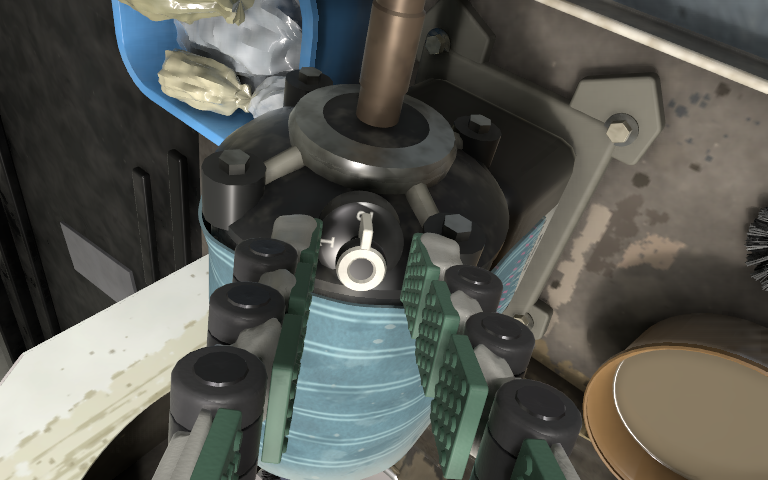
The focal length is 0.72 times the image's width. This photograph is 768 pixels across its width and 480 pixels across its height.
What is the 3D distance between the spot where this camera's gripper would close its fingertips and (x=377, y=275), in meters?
0.013

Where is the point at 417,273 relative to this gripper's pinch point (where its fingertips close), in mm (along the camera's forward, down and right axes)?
(1, -4, 14)

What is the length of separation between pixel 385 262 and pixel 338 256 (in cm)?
1.4

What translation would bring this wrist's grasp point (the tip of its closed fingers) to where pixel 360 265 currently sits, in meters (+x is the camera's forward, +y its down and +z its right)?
(0.012, -0.006, -0.002)

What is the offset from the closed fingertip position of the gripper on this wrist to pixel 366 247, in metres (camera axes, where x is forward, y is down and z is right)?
(0.009, -0.011, 0.000)

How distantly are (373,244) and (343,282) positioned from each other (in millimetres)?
14

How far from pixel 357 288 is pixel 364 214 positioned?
22 mm

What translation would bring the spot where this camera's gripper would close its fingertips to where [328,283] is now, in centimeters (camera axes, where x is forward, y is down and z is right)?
(3.0, 0.1, -1.3)

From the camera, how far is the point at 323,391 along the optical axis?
21.6 centimetres

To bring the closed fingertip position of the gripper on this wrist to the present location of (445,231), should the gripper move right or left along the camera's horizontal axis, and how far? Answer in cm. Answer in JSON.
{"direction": "right", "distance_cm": 2.5}

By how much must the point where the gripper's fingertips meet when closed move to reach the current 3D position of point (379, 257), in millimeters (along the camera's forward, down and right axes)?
(10, -8, 4)

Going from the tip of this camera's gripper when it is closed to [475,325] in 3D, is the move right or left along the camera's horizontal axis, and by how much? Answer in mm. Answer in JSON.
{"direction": "right", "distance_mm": 24}

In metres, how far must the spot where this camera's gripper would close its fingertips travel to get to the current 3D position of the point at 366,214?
0.028

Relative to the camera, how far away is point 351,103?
0.213m

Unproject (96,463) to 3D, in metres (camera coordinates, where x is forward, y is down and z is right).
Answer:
(0.436, 0.174, -0.223)

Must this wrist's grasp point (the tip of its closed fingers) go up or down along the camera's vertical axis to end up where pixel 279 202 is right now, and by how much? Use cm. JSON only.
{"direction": "up", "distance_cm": 2.6}

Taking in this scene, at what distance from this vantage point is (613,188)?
0.309 meters

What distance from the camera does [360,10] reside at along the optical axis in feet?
1.057

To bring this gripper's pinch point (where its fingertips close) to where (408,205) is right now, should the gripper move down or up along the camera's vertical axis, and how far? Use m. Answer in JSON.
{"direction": "up", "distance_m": 0.025}

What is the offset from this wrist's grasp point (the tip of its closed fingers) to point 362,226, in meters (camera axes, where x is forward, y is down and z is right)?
(0.011, -0.017, -0.001)
